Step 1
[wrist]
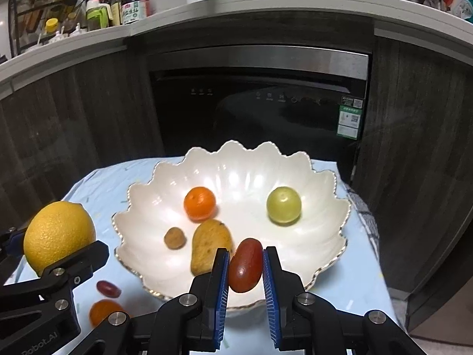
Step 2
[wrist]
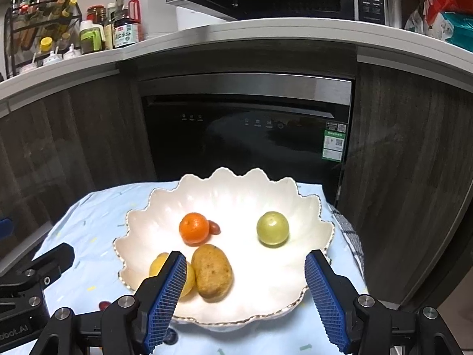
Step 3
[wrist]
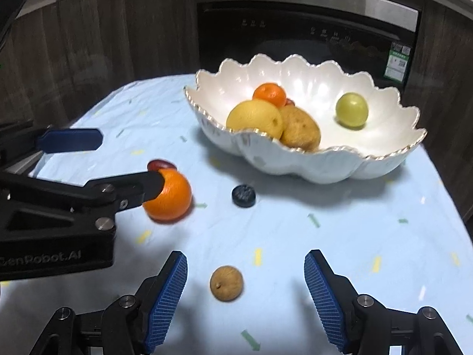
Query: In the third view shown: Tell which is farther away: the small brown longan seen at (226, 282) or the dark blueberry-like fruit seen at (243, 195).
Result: dark blueberry-like fruit
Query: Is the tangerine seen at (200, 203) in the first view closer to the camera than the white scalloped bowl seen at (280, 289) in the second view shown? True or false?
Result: False
